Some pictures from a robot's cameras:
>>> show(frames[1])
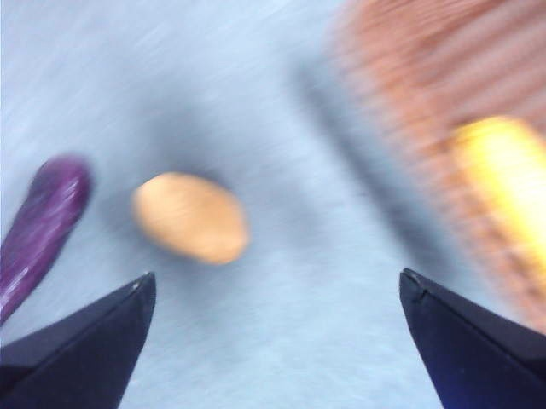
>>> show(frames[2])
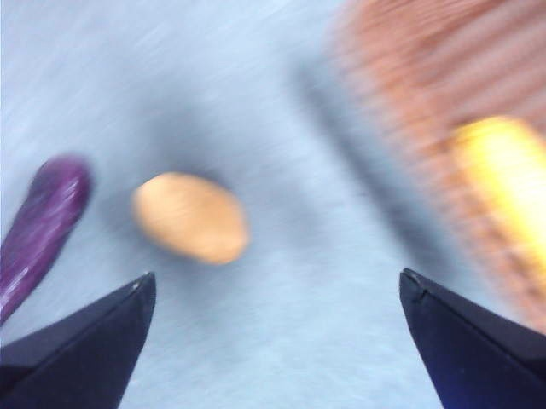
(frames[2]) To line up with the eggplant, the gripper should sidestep left.
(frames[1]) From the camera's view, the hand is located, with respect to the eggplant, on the right.
